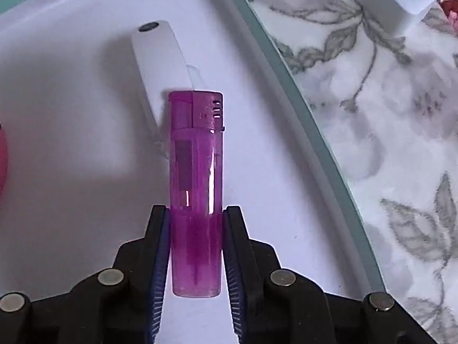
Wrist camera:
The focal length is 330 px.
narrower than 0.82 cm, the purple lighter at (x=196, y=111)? No
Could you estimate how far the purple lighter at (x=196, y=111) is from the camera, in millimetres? Roughly 116 mm
